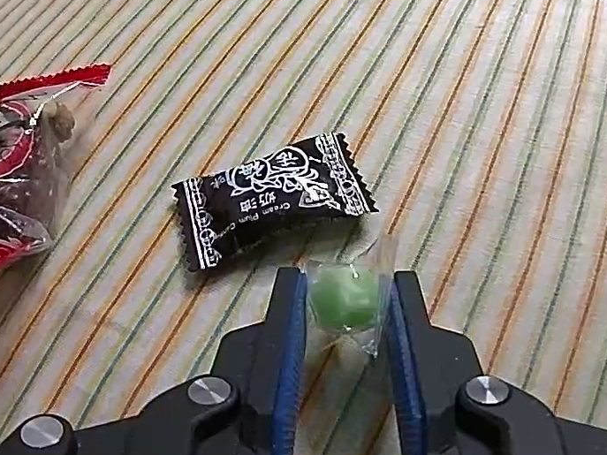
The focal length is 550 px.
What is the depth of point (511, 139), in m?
0.158
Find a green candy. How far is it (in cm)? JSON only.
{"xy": [343, 299], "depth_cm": 12.1}
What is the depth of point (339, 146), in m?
0.154
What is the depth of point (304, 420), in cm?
11.5
